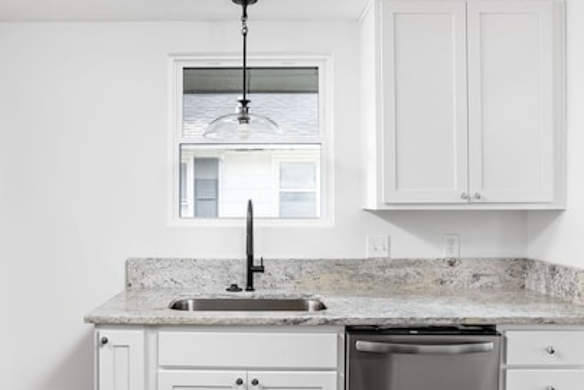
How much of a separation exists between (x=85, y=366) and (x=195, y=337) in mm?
1018

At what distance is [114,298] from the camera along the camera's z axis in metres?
2.58

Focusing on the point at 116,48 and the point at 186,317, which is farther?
the point at 116,48

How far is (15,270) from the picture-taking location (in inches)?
113

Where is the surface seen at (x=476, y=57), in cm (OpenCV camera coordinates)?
(82, -61, 258)

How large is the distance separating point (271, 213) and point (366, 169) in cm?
56

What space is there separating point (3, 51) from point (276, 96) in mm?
1431

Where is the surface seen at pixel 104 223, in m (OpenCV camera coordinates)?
(-0.97, 0.15, 2.90)

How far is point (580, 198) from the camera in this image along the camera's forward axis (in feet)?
8.10

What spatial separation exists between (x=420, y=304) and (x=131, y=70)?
1842mm

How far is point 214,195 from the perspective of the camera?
299cm

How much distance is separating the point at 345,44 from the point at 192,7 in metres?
0.79

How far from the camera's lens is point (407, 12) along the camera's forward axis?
8.49 feet

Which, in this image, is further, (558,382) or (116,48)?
(116,48)

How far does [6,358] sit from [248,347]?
1495 millimetres

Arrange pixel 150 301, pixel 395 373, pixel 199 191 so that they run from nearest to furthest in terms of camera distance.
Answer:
pixel 395 373, pixel 150 301, pixel 199 191

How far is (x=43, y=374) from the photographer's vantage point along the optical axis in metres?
2.85

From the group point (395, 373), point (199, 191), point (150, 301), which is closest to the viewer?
point (395, 373)

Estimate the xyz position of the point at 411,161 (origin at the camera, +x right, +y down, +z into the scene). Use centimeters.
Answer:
(54, -15, 257)

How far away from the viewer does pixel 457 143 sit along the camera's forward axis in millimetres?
2569

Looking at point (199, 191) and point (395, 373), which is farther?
point (199, 191)

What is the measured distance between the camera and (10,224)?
2.88 metres

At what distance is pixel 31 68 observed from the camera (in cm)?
292
